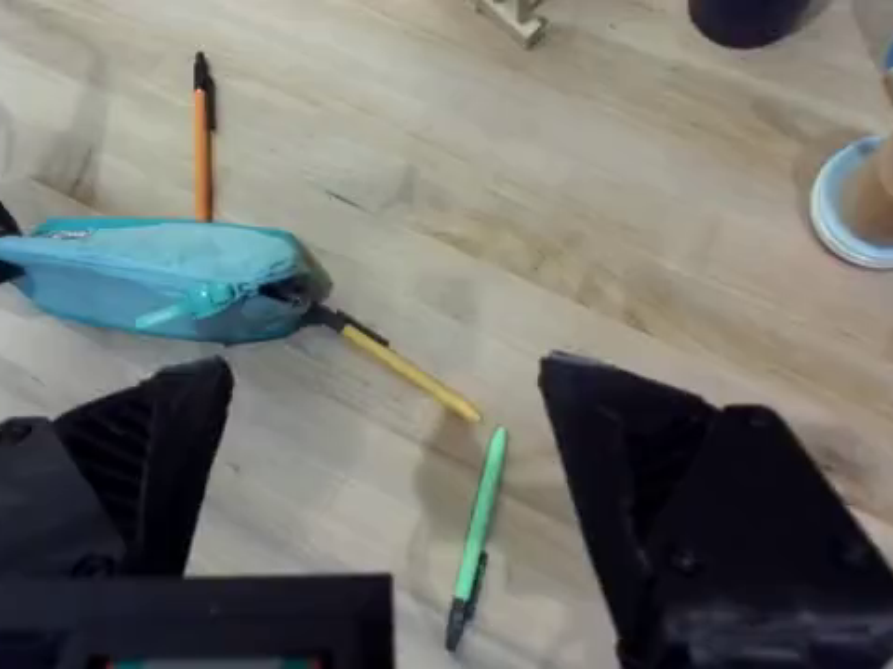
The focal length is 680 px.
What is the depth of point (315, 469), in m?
0.479
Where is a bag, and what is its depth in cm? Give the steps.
Pixel: (185, 279)
Endpoints: (21, 266), (327, 291)
Size in the image = √((327 − 21)² + (291 − 266)²) = 307 px
True size ≈ 20.7 cm
Depth = focal length × true size ÷ size in the image = 680 × 20.7 ÷ 307 = 45.9 cm
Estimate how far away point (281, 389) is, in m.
0.492
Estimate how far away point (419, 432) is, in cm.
46.9
